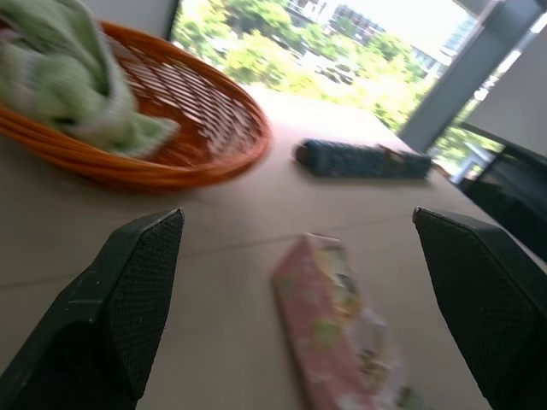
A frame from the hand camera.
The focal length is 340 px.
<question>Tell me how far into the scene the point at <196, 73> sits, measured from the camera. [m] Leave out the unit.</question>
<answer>0.393</answer>
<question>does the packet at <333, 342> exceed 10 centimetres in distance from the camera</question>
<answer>Yes</answer>
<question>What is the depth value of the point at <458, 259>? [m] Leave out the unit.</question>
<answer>0.079</answer>
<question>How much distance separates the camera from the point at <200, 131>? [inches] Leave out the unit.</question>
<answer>15.1</answer>
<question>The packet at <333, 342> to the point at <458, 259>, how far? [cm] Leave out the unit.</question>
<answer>17.0</answer>
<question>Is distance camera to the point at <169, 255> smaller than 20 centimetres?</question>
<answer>Yes</answer>
